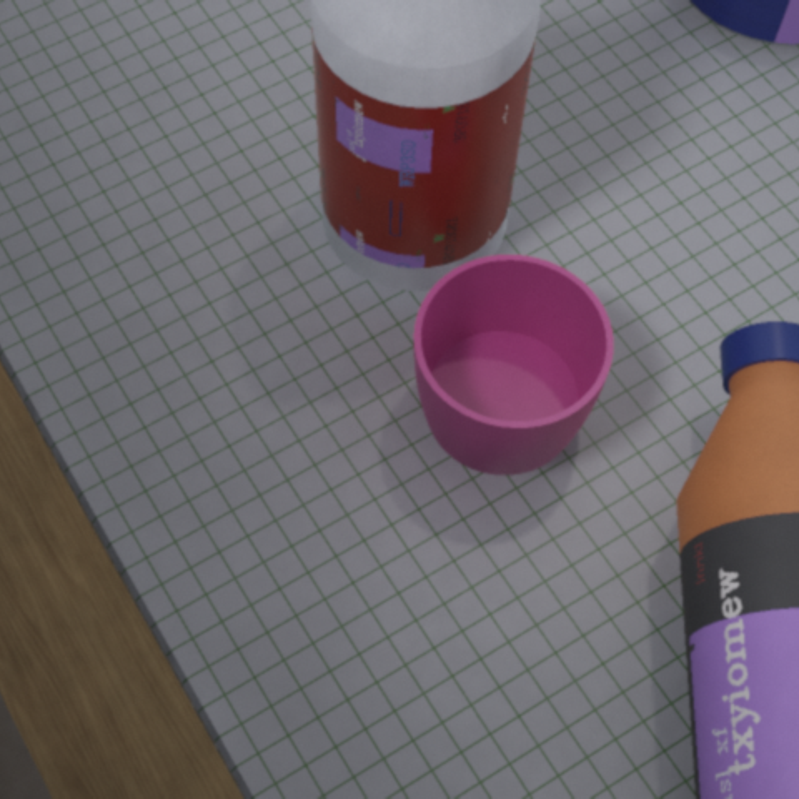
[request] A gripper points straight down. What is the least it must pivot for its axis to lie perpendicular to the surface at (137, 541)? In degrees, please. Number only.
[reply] 0
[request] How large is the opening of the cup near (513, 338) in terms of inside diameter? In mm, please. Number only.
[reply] 57
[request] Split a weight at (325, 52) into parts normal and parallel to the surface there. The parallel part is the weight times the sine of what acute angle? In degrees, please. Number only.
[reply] 90
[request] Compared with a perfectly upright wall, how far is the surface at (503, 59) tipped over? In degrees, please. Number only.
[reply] 0
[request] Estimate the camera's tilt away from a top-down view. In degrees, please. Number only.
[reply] 27
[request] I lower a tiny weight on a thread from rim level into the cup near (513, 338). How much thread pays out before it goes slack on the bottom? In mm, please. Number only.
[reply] 39
